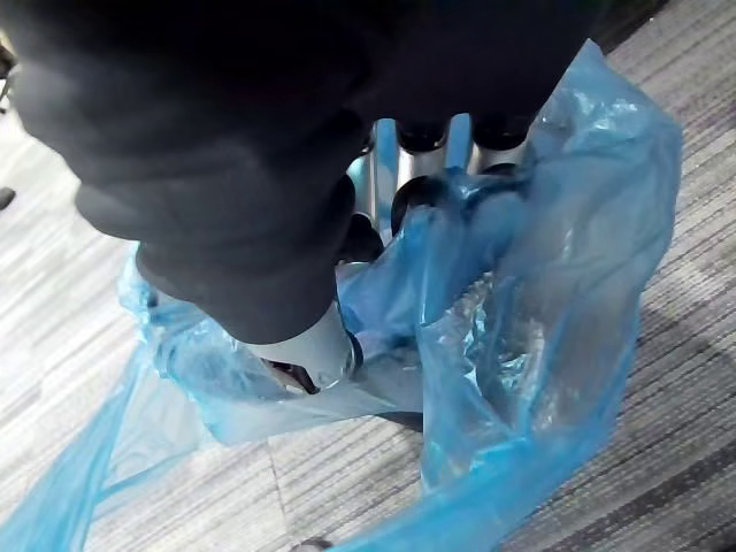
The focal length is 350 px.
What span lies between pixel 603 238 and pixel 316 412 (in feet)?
0.415

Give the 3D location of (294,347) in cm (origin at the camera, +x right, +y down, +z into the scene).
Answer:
(-1.7, 1.5, 8.9)

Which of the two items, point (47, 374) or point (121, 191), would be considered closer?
point (121, 191)

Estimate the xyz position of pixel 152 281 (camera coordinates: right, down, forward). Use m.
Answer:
(-0.038, -0.001, 0.064)

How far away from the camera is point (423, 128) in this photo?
100 mm

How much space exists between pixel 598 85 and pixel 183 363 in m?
0.192

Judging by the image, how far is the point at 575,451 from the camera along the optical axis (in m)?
0.138

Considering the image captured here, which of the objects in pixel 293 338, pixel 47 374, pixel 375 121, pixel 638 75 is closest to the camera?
pixel 375 121

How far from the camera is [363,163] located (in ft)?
0.363

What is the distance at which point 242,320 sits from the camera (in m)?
0.077

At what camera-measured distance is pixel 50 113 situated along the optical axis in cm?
3.8

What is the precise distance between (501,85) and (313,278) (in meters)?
0.051

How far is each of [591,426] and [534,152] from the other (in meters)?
0.114

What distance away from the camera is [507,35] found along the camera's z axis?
51 mm

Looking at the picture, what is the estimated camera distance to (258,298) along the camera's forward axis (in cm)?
7.2

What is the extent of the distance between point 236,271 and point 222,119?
30mm

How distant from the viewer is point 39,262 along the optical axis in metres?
1.108

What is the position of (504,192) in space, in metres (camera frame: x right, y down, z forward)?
(0.048, -0.032, 0.114)

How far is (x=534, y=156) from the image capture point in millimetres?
116

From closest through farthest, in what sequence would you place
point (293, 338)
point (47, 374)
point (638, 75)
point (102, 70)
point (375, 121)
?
point (102, 70) → point (375, 121) → point (293, 338) → point (638, 75) → point (47, 374)

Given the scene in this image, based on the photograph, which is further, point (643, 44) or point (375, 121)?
point (643, 44)

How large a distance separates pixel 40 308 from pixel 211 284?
1.201 m

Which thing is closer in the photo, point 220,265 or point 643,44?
point 220,265
